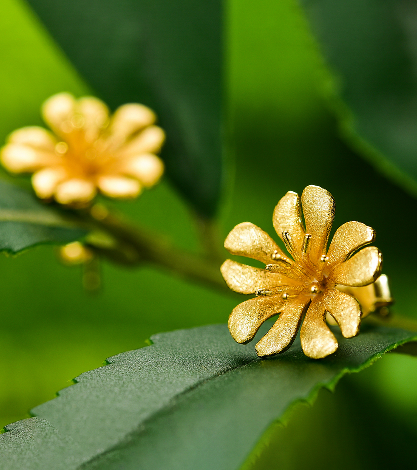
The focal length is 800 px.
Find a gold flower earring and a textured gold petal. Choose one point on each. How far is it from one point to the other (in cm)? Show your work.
Gold flower earring: pixel (304, 277), depth ≈ 6.5 cm
Textured gold petal: pixel (318, 218), depth ≈ 6.4 cm
Difference in the image plane ≈ 0.5 cm
Depth difference = 6.5 - 6.4 = 0.1 cm
Straight-line distance = sqrt(difference in the image plane^2 + depth difference^2) = sqrt(0.5^2 + 0.1^2) = 0.5 cm
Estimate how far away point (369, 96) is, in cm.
9.3
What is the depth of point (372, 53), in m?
0.09
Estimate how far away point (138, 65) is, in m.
0.09
